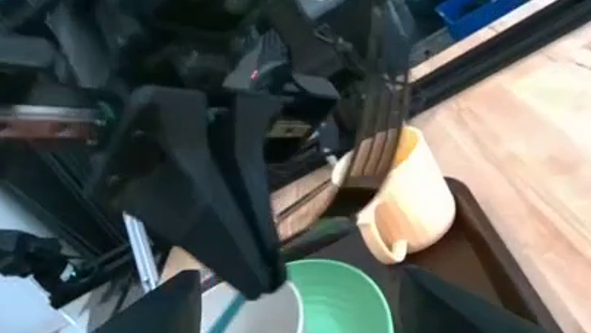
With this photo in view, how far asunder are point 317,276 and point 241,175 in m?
0.271

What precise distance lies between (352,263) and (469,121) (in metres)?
0.238

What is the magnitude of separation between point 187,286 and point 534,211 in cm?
38.3

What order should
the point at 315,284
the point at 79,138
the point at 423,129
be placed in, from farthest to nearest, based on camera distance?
1. the point at 423,129
2. the point at 315,284
3. the point at 79,138

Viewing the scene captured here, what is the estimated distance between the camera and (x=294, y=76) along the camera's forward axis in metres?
0.235

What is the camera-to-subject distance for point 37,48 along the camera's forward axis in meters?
0.144

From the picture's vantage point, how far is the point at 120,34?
179mm

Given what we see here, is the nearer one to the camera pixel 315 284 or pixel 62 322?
pixel 315 284

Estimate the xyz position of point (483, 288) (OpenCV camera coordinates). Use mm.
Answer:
(140, 92, 359)

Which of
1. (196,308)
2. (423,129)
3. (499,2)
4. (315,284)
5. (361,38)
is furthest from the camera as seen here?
(499,2)

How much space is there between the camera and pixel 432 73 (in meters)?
0.721

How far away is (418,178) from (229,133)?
0.805 feet

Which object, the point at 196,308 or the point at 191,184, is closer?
the point at 196,308

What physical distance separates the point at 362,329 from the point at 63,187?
2.846m

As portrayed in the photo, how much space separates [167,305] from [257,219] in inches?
3.82

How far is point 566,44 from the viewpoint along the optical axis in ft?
2.007

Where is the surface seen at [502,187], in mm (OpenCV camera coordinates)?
(190, 21, 452)

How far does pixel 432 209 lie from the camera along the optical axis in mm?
411

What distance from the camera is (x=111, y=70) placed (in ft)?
0.587

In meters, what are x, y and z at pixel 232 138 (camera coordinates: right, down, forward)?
(-0.026, -0.011, 0.190)

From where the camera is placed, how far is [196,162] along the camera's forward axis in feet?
0.565

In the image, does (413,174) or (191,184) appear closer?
(191,184)

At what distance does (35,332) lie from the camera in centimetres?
326.5
